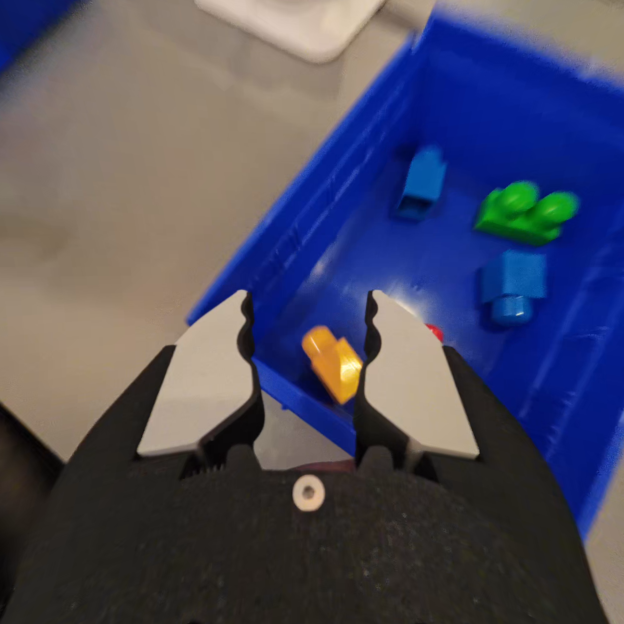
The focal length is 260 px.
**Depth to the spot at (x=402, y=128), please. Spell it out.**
Twenty-five centimetres

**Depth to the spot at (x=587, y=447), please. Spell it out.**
Thirteen centimetres

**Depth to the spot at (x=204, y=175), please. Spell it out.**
Twenty-nine centimetres

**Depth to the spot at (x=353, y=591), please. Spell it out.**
Four centimetres

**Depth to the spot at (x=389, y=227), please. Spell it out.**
Twenty-six centimetres

